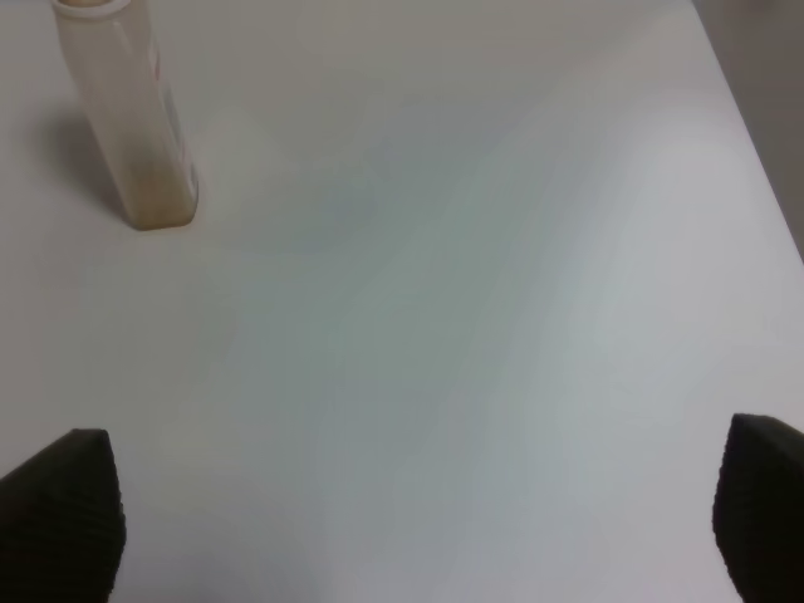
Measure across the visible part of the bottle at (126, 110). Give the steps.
True size ≈ 4.4 cm
Endpoints: (89, 121), (171, 97)
Apparent size = √((171 - 89)² + (121 - 97)²) = 85 px
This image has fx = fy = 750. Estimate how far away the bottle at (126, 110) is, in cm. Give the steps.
Distance from the camera = focal length × true size / apparent size = 750 × 4.4 / 85 = 38.8 cm
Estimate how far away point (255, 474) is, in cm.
35.8
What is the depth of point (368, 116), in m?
0.527
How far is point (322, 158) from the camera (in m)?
0.499
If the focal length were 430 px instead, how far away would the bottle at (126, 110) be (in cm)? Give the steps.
Distance from the camera = focal length × true size / apparent size = 430 × 4.4 / 85 = 22.3 cm
